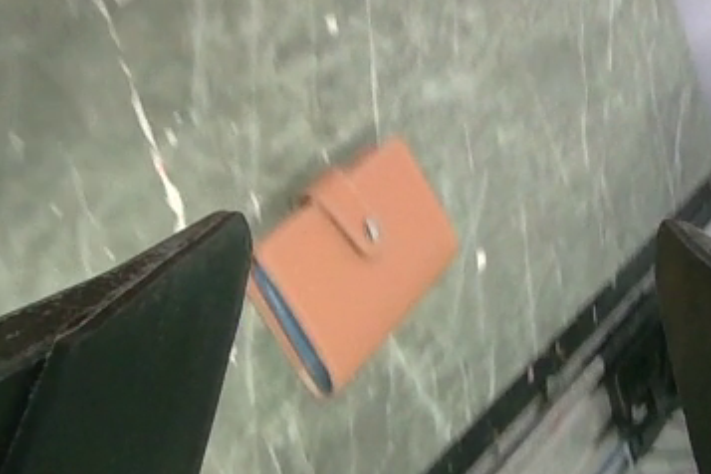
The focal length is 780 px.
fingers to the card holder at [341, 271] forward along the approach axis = 0.09 m.
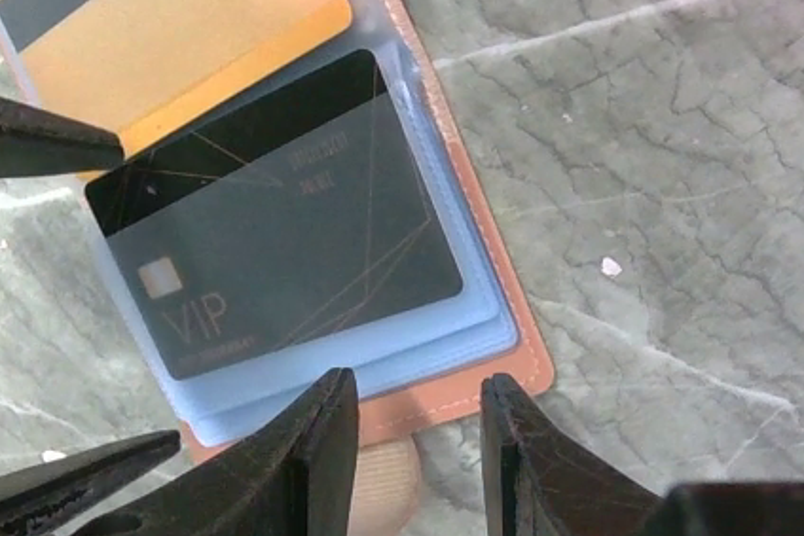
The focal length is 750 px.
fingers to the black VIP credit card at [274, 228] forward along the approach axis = 0.04 m.
